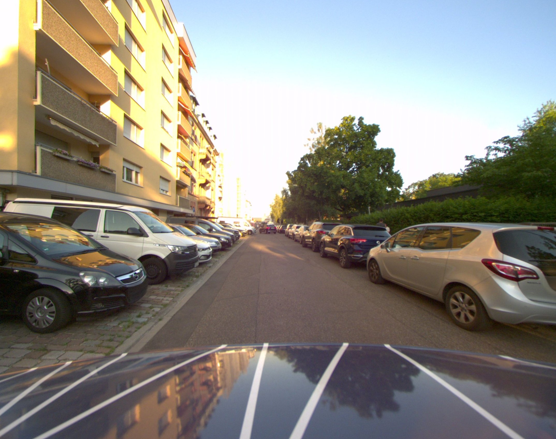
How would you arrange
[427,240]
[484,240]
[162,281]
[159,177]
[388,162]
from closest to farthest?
1. [484,240]
2. [427,240]
3. [162,281]
4. [159,177]
5. [388,162]

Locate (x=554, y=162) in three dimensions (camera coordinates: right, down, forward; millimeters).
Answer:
(10290, -2118, 9438)

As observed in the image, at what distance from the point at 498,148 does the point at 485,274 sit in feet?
37.9

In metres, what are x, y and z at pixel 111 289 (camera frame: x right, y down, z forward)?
(-2.59, 1.09, 3.49)

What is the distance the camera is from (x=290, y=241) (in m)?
21.6

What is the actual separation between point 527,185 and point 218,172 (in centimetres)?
3980

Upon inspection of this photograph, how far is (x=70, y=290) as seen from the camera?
3073 millimetres

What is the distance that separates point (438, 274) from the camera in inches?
159

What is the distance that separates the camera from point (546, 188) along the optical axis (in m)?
10.8

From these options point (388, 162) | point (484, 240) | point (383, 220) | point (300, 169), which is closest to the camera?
point (484, 240)

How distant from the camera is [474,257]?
11.4 feet

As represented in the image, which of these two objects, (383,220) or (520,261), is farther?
(383,220)

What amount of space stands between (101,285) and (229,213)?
45.9 meters

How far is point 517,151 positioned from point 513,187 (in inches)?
60.3

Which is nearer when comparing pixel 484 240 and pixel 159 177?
pixel 484 240

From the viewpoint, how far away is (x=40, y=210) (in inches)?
218

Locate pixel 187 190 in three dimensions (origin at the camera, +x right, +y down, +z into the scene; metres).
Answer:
(-10.24, -3.29, 25.96)

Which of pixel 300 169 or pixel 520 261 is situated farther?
pixel 300 169

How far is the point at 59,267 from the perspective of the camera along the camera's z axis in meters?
3.42

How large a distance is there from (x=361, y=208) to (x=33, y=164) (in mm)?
25094

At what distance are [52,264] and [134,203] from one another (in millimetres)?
12047

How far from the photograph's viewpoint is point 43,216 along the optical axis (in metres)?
5.51

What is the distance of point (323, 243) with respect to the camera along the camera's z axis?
34.5 ft
